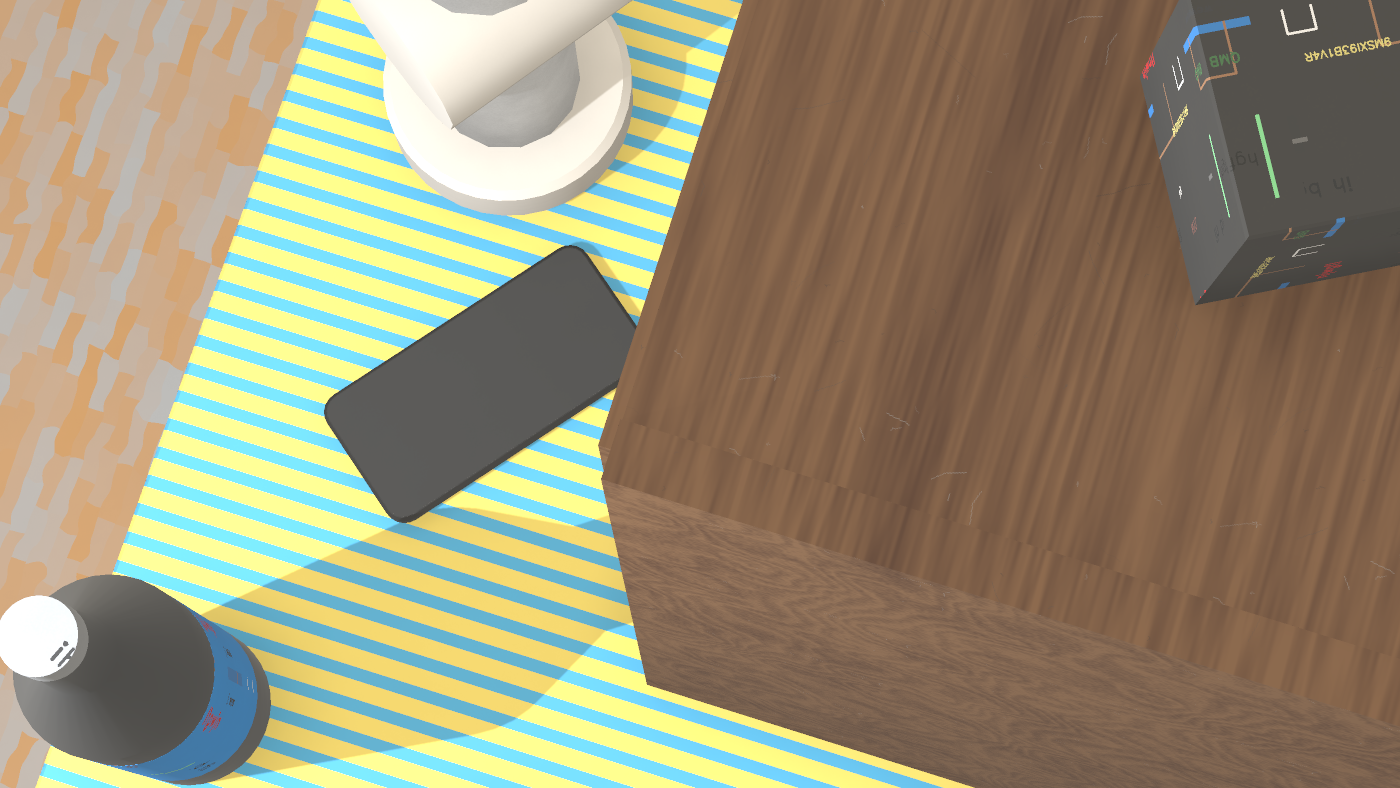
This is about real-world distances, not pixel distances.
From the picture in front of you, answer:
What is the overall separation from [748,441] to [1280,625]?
0.476ft

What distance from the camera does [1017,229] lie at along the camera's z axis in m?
0.710

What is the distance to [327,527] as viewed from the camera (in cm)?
129.0

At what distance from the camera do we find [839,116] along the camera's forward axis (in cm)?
71.7

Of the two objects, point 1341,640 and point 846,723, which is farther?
point 846,723

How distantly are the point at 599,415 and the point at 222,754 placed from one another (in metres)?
0.244

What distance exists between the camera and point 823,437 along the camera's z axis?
0.699m

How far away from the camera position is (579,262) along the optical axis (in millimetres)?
1308

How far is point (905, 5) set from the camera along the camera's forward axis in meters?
0.723

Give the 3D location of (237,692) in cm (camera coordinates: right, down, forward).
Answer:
(-20.5, 13.2, 118.2)

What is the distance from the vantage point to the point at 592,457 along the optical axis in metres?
1.297

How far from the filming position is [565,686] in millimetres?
1275

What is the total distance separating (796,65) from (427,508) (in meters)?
0.604

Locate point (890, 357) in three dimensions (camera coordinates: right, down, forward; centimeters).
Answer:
(5.0, -1.0, 70.4)

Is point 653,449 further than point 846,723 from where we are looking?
No

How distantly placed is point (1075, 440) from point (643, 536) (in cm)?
14.2
